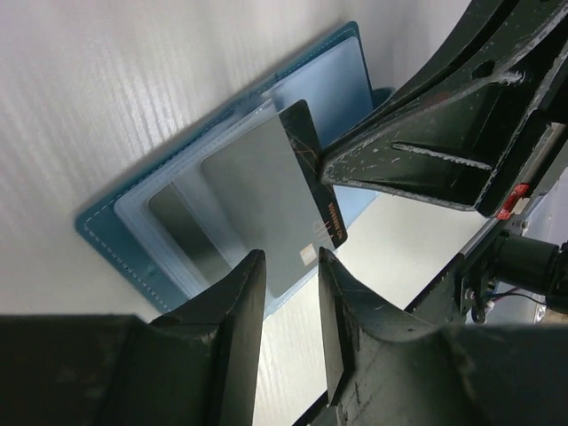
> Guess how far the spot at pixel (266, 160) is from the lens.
14.8 cm
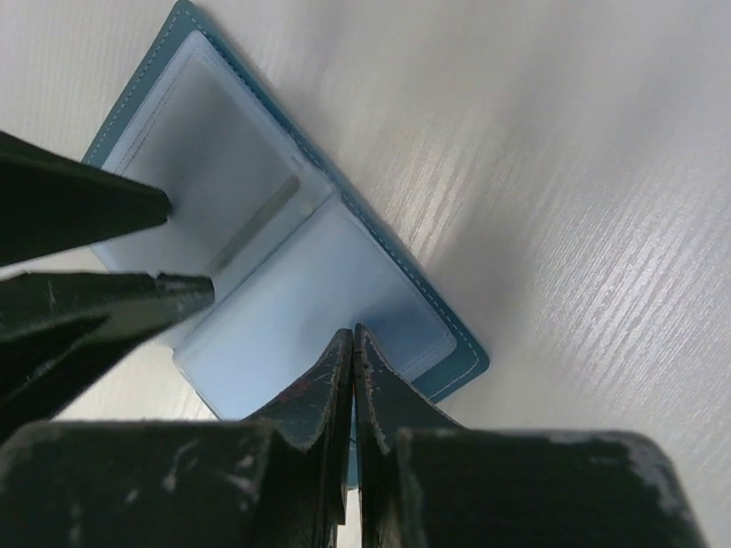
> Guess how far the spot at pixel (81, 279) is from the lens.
10.8 cm
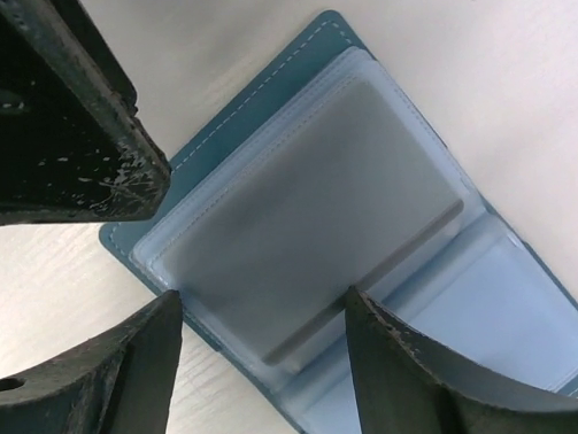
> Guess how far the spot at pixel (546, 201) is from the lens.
16.0 cm
